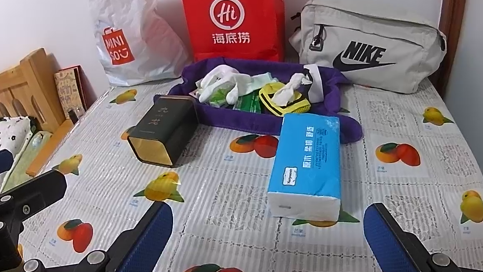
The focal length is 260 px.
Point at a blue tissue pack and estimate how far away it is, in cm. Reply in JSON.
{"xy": [307, 161], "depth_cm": 32.2}
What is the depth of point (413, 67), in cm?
50.4
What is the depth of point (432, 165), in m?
0.37
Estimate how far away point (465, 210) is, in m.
0.29
